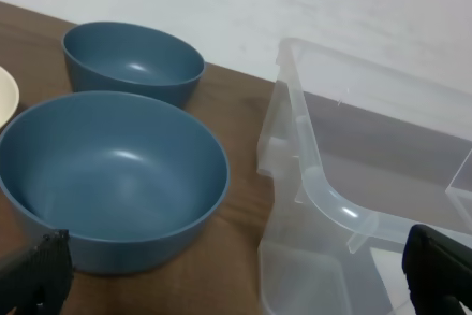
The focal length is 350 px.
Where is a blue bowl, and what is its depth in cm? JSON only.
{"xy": [109, 181], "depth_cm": 31.5}
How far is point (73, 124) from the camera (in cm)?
31.0
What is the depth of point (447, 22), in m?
0.544
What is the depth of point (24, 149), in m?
0.270
